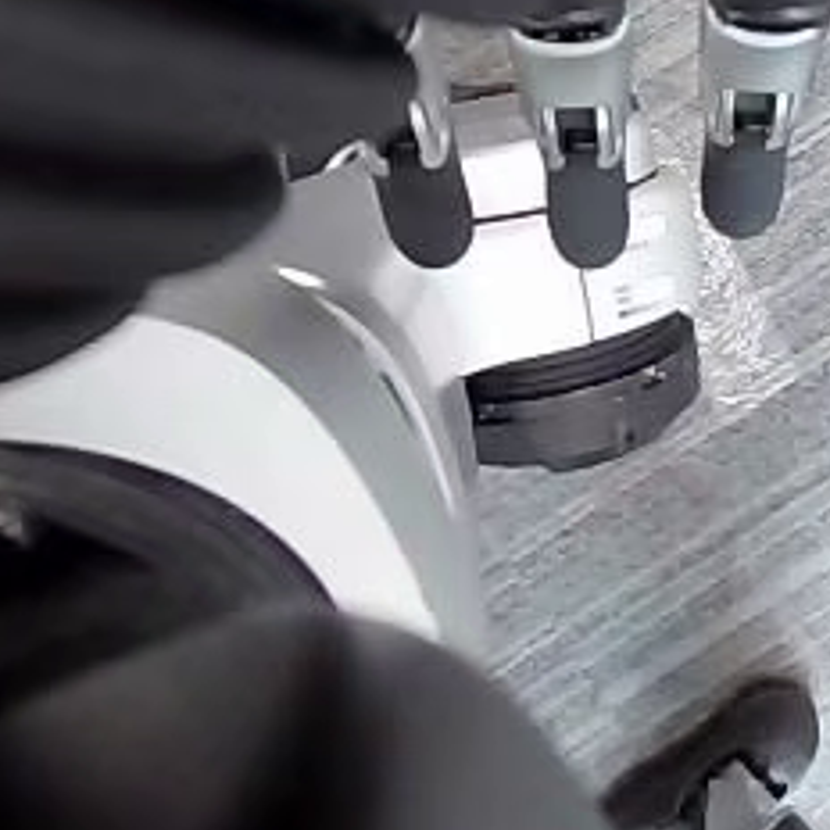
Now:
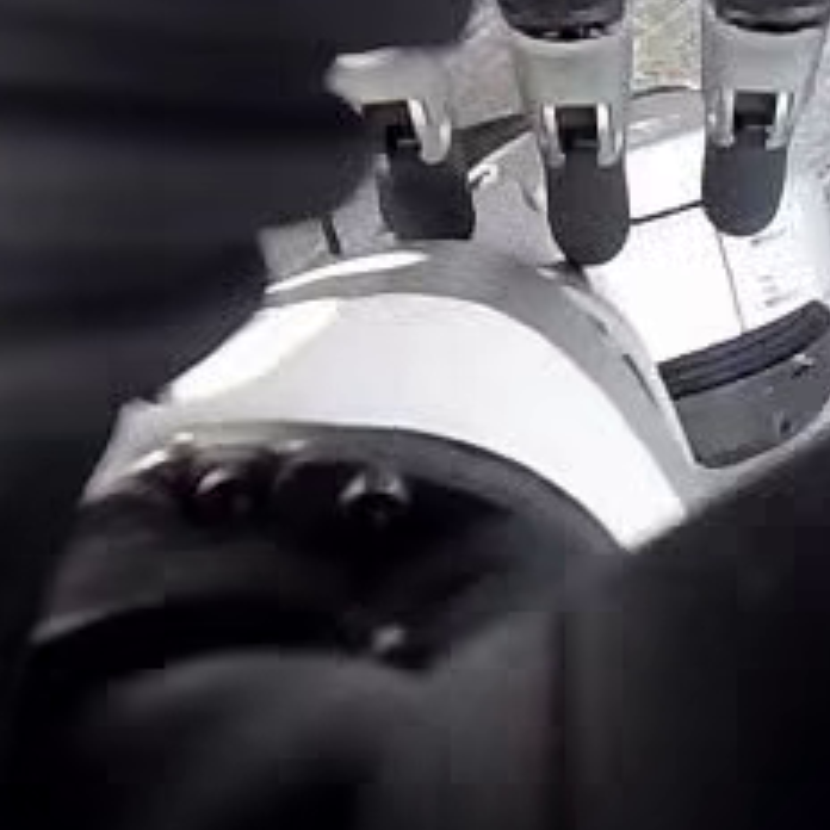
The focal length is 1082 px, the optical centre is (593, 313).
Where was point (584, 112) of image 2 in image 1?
on the gripper
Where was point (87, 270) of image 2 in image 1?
on the gripper
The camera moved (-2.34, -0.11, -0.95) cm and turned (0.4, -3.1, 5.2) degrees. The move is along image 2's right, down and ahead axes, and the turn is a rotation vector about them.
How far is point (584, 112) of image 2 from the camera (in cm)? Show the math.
Same point in image 1: it moves with the camera, so can't triangulate
Estimated depth ≈ 14.9 cm
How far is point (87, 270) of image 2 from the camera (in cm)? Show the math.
Same point in image 1: it moves with the camera, so can't triangulate
Estimated depth ≈ 6.1 cm
